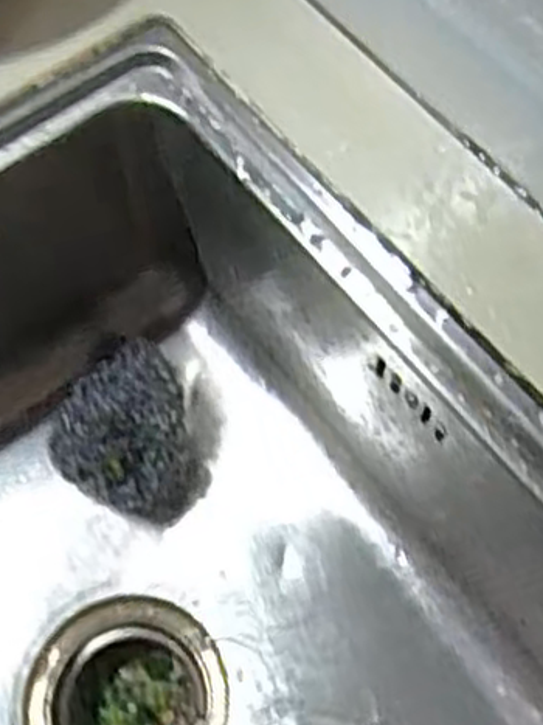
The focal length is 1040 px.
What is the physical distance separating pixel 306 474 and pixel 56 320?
0.29m

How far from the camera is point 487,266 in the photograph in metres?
0.50

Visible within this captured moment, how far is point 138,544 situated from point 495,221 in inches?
17.59

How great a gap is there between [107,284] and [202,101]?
0.17 m

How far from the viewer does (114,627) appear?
62.7cm

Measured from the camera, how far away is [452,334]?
469 millimetres

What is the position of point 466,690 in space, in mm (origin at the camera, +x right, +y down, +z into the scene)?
(106, 176, 595)

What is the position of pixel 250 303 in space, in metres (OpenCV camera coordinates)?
(-0.014, -0.039, 0.679)

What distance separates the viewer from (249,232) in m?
0.66

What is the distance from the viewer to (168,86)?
540mm

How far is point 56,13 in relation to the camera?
1.979 feet

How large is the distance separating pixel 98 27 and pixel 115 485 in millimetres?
255

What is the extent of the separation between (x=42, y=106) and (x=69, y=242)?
0.416ft

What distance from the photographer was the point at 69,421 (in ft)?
2.03

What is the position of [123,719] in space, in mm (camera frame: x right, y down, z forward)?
(-89, 210, 648)

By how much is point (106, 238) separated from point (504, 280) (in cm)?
26.4

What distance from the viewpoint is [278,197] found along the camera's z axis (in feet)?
1.67

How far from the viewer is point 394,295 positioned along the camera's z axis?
1.581 ft
